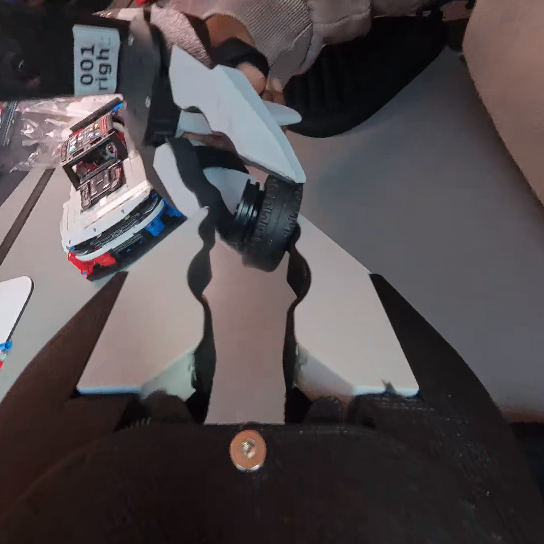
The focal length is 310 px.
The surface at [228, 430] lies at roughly 5.5 centimeters from the camera.
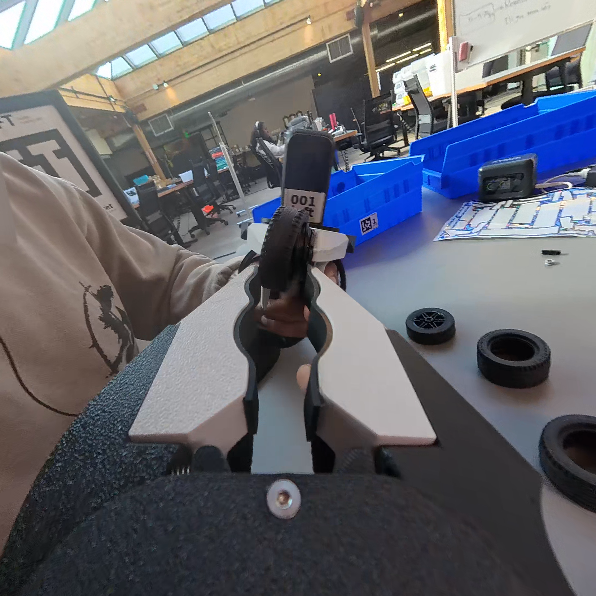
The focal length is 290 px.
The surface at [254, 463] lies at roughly 22.7 centimeters from the camera.
